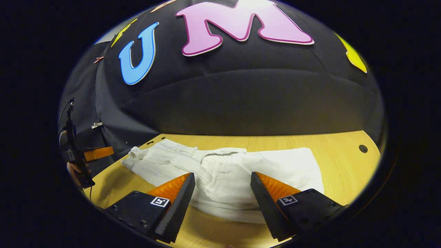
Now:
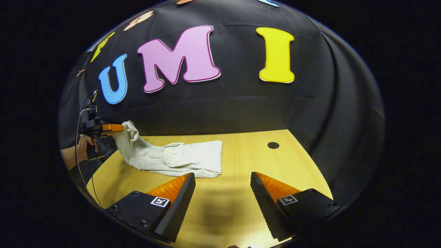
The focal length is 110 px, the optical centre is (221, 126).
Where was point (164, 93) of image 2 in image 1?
[220, 57]
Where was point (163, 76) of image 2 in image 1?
[222, 31]
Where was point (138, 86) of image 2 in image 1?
[172, 54]
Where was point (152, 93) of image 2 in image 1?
[198, 56]
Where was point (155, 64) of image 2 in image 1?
[206, 20]
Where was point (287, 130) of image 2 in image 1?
[363, 131]
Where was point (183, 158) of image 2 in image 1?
hidden
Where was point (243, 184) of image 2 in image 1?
out of view
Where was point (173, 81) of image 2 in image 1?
[240, 37]
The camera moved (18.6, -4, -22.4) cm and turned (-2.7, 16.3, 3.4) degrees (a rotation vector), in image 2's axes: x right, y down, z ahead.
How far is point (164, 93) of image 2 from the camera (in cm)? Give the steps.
Same point in image 1: (220, 57)
Lens distortion: too large to triangulate
Depth ≈ 43.6 cm
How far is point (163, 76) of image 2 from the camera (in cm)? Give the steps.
Same point in image 1: (222, 31)
Lens distortion: too large to triangulate
Depth ≈ 38.7 cm
